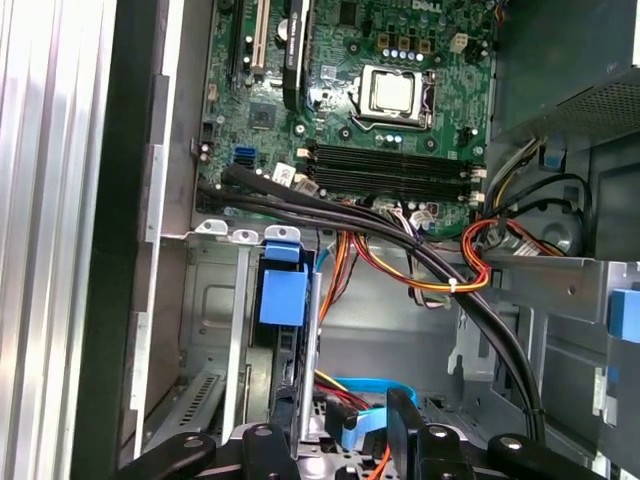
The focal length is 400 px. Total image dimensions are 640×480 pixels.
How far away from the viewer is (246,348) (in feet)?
0.643

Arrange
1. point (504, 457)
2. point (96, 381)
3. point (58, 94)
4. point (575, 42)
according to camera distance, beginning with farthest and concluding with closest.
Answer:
1. point (58, 94)
2. point (575, 42)
3. point (96, 381)
4. point (504, 457)

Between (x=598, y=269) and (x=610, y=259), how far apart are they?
0.527 ft

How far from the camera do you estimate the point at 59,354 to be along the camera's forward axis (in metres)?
0.335

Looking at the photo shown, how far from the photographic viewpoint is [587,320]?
21.2cm

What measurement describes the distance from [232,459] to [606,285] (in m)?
0.201

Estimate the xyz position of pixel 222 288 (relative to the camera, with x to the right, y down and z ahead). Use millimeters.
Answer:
(-84, 37, 340)

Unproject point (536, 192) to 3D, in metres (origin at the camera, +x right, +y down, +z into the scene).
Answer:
(0.197, -0.048, 0.358)

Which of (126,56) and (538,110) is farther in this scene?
(538,110)

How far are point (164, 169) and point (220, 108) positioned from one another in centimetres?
16.9

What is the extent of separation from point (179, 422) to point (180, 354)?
0.329 ft

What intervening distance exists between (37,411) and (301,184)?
29.9 cm

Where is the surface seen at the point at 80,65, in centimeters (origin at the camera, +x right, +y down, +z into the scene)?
(-20.7, -15.5, 33.7)

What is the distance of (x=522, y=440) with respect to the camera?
10.4 centimetres

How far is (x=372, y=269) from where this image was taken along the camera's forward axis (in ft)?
1.163

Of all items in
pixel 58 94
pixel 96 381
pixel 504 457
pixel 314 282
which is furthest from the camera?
pixel 58 94

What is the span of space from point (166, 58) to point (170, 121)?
0.028 m

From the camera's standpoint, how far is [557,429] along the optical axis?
231mm

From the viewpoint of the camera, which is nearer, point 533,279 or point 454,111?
point 533,279

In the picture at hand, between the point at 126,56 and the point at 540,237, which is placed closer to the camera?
the point at 126,56

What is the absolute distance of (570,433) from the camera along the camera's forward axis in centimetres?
22.0

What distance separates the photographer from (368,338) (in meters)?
0.352

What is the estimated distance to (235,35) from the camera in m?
0.321
